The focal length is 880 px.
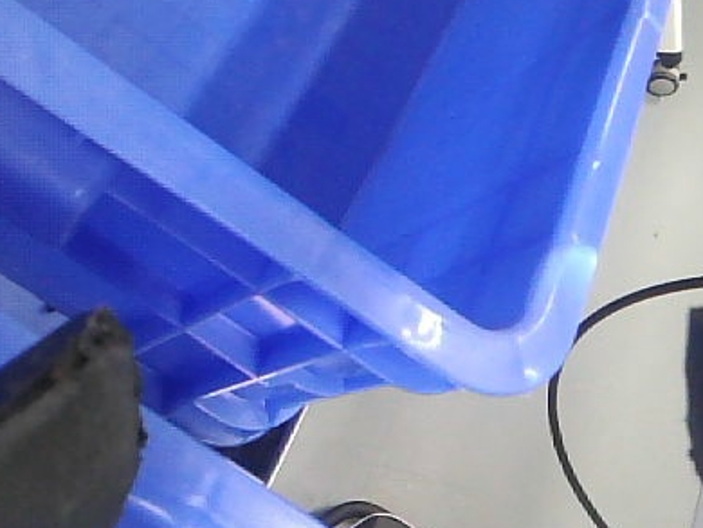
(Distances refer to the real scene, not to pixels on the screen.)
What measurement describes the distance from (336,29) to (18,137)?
26.1 cm

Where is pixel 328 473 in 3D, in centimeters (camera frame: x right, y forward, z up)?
(-2.6, 113.7, -25.6)

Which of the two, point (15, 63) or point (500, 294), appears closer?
point (15, 63)

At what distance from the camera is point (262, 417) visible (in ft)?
1.018

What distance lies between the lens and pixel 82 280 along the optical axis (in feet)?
0.884

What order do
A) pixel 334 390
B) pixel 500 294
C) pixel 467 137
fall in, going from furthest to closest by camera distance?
pixel 467 137 → pixel 334 390 → pixel 500 294

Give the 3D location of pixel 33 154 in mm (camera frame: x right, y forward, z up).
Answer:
(-65, 185, 23)

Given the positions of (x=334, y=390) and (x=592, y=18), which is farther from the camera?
(x=592, y=18)

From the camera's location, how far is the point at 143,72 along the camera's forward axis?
14.39 inches

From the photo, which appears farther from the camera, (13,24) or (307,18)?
(307,18)

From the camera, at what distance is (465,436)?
1219 mm

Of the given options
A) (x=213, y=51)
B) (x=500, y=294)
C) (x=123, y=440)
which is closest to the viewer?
(x=123, y=440)

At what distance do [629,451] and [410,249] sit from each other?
3.785ft

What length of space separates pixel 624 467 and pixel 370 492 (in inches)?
16.93

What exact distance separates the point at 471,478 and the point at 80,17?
969mm

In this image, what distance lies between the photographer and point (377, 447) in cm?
116.7

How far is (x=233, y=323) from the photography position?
254 mm

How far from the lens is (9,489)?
0.268ft

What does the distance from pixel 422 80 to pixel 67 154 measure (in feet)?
0.905

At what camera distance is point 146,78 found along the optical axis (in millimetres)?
366

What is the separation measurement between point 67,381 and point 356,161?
1.072ft

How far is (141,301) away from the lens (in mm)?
258

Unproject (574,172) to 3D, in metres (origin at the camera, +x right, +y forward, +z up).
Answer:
(0.062, 0.242, 0.025)
